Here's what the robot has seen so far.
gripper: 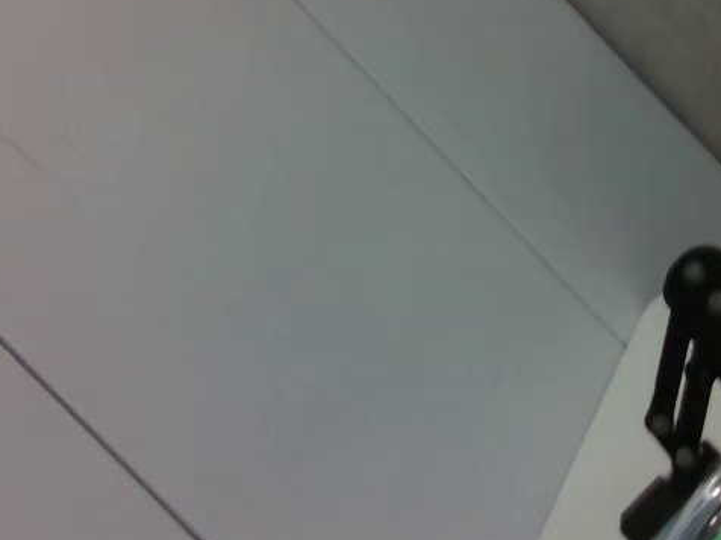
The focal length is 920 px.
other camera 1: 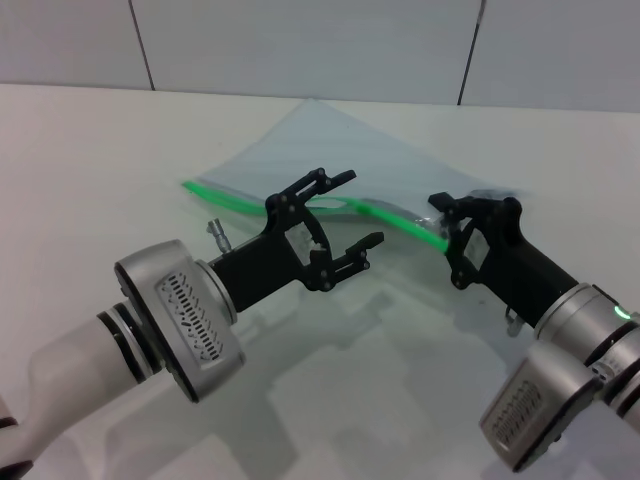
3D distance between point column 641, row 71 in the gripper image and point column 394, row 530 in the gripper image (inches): 26.9
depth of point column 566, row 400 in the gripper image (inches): 27.5
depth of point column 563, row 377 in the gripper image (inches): 27.9
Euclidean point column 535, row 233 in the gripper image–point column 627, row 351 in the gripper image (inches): 5.0
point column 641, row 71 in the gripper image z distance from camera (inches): 40.7
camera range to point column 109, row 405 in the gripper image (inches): 19.1
